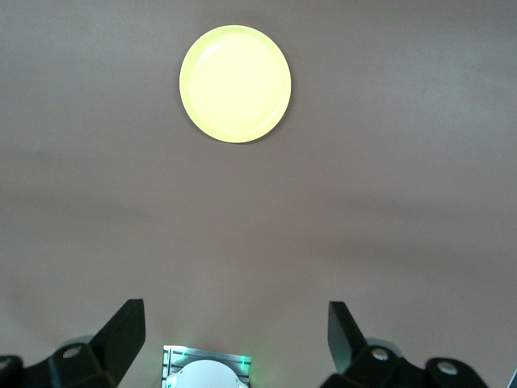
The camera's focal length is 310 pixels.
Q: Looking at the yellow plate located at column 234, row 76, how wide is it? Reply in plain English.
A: 18.4 centimetres, roughly.
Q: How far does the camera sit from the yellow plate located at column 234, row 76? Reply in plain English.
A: About 52.6 centimetres.
